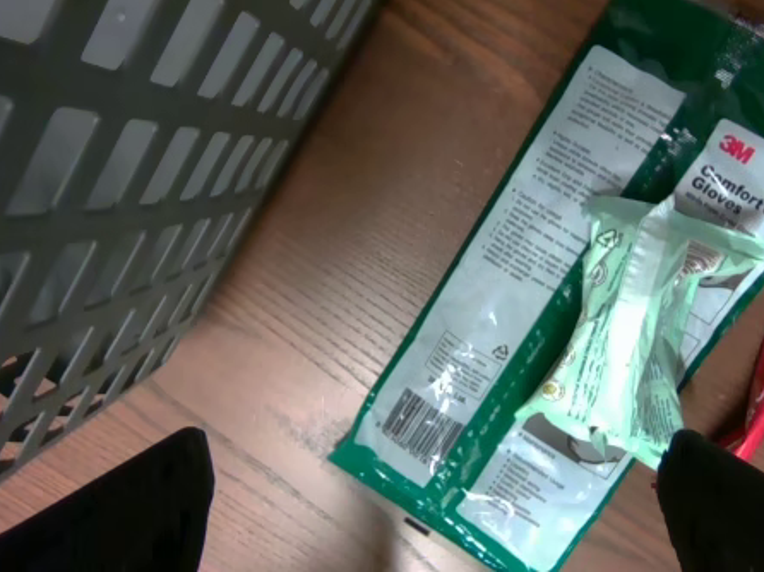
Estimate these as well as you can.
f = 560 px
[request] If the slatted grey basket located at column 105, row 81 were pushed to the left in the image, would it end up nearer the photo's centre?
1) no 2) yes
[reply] 1)
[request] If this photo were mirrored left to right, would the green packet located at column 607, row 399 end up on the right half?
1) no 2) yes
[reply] 1)
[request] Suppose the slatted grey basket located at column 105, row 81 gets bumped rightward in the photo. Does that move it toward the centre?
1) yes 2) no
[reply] 1)
